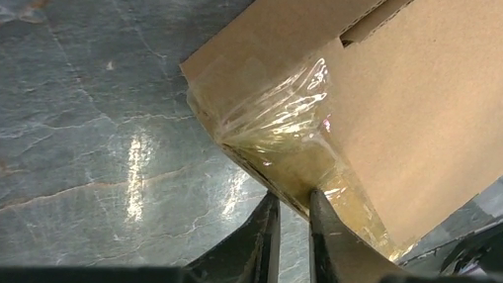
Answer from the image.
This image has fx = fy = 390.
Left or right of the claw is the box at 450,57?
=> right
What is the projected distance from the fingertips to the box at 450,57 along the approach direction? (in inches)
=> 1.1 inches
